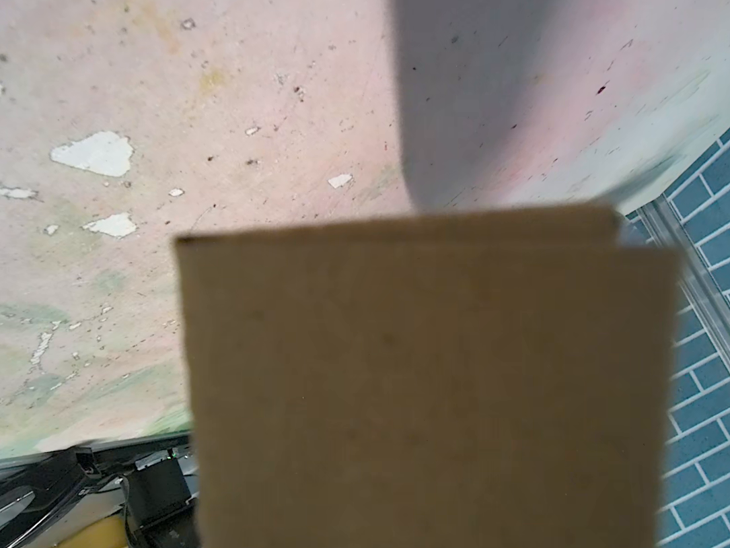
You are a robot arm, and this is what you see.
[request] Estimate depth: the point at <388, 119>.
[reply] approx. 20.0cm
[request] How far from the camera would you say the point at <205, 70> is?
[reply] approx. 14.0cm
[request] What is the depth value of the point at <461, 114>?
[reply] approx. 22.3cm
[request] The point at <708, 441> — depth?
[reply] approx. 66.6cm
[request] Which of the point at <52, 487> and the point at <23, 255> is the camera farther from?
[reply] the point at <52, 487>
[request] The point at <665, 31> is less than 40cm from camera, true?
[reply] yes
